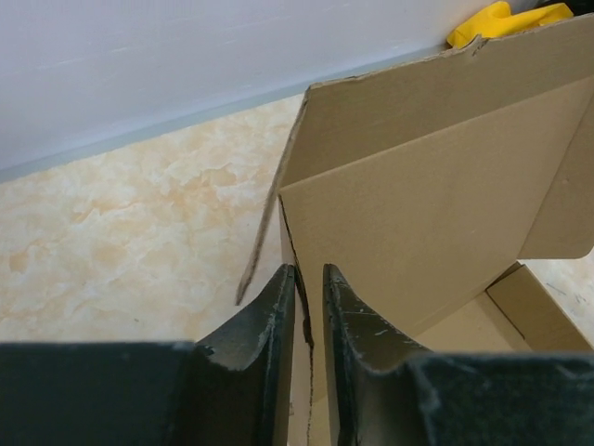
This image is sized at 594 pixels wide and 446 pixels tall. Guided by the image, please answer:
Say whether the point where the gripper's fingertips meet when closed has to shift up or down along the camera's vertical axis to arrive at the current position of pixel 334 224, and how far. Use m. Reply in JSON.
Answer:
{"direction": "up", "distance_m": 0.019}

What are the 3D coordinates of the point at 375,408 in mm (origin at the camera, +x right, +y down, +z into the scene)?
(10, 23, 50)

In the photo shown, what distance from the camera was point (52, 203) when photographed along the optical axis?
389mm

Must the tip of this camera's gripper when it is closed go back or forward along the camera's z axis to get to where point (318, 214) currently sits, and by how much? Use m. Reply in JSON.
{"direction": "forward", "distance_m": 0.026}

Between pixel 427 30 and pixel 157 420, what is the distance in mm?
713

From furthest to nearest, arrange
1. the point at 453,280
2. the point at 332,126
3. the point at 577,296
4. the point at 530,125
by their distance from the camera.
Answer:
the point at 577,296
the point at 453,280
the point at 530,125
the point at 332,126

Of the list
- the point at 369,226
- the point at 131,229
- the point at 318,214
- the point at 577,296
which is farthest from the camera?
the point at 577,296

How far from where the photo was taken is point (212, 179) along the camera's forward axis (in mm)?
435

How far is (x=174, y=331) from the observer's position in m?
0.348

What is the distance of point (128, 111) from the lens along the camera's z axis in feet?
1.460

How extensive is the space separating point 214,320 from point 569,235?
319mm

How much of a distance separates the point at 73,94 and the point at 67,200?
0.104 meters

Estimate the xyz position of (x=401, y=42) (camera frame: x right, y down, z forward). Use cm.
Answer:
(16.2, -28.1, 61.6)

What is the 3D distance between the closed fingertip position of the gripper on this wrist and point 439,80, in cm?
9.1

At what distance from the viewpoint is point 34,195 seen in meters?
0.390

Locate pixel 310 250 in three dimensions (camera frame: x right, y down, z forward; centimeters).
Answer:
(0.6, 1.3, 18.5)

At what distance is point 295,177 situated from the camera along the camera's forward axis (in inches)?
6.08

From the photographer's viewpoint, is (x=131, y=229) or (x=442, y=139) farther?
(x=131, y=229)

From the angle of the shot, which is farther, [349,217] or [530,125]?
[530,125]

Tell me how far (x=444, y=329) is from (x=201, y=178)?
0.293 metres

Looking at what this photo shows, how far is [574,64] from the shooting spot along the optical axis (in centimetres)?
21.3

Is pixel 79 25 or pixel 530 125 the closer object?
pixel 530 125

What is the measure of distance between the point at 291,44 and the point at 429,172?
1.196 feet

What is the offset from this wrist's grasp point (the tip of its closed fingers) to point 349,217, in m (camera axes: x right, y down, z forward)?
(0.021, -0.022, 0.041)

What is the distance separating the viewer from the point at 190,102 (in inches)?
19.06

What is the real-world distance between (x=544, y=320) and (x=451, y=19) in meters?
0.503

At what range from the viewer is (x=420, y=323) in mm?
365
